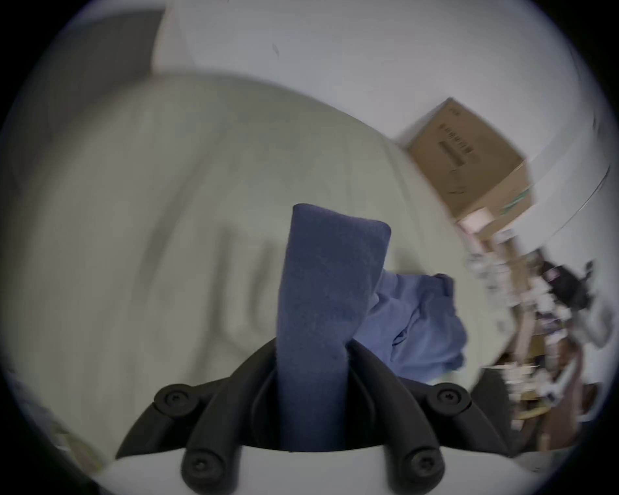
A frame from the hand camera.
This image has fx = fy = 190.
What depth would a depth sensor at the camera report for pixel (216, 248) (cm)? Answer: 18.0
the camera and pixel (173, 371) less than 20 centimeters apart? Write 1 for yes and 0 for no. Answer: 1
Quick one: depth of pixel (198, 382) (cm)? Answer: 11.3
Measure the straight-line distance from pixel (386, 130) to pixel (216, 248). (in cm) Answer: 111.6
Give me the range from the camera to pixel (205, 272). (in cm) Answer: 16.4
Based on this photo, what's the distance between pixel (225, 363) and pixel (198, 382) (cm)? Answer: 3.3
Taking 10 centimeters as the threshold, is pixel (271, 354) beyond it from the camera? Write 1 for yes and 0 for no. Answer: 0
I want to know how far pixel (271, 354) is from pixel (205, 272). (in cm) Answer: 12.5
